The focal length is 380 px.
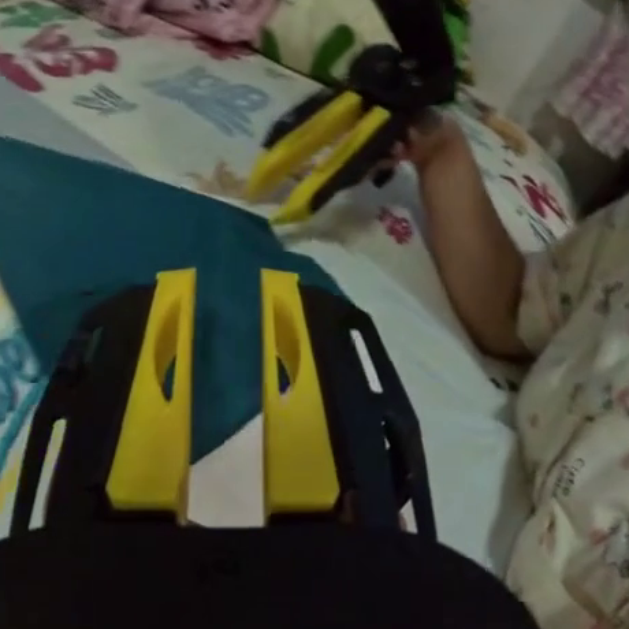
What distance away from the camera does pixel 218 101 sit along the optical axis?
0.414 meters

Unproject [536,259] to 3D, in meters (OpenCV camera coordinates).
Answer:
(0.234, -0.050, 0.371)

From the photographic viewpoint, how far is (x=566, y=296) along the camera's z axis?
1.073ft

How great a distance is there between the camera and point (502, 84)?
967 mm

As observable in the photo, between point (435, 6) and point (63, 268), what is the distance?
31.4 cm

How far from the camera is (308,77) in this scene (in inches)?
22.83

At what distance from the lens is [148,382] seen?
0.257 ft

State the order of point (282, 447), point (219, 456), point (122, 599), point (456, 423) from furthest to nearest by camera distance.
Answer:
point (456, 423) → point (219, 456) → point (282, 447) → point (122, 599)

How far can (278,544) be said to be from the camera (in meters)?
0.054

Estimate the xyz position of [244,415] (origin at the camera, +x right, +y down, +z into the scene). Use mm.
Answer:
(-39, 59, 218)

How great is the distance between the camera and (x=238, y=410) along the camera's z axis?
21.8 cm

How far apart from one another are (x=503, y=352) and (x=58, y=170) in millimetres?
445

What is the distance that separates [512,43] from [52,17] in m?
1.166

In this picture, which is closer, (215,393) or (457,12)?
(215,393)

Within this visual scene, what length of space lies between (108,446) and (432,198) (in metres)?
0.355

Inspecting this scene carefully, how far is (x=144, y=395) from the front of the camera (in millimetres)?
76

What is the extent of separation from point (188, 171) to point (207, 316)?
158mm

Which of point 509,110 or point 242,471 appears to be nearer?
point 242,471

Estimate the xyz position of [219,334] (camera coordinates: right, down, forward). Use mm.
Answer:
(-59, 13, 237)

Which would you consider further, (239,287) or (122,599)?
(239,287)

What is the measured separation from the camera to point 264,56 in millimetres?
573

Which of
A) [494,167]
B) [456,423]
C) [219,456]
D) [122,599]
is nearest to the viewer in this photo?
[122,599]

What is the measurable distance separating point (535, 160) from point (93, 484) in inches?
42.74
